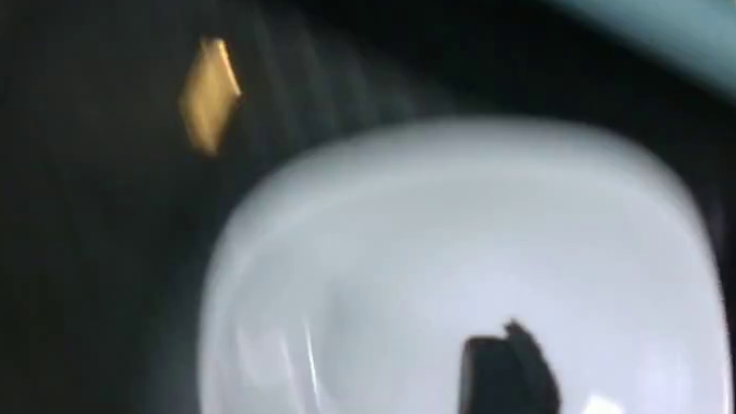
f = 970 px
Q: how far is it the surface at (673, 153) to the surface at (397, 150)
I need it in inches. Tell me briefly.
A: Just about 3.0 inches.
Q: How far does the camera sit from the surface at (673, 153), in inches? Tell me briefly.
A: Roughly 10.0 inches from the viewpoint.
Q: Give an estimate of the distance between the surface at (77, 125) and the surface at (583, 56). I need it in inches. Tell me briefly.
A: 5.1 inches or so.
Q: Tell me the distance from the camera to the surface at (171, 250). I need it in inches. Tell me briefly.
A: That's 9.8 inches.
